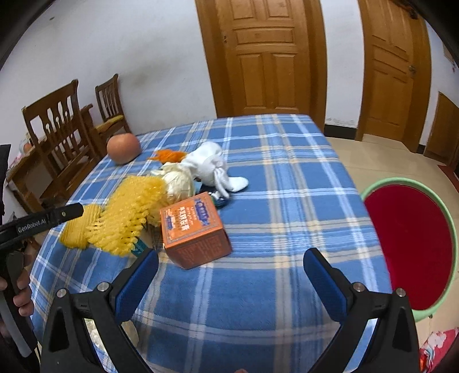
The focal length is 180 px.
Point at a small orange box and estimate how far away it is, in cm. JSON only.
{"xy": [195, 238], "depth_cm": 12.6}
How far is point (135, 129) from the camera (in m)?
1.666
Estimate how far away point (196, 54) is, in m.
1.073
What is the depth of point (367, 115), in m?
1.120
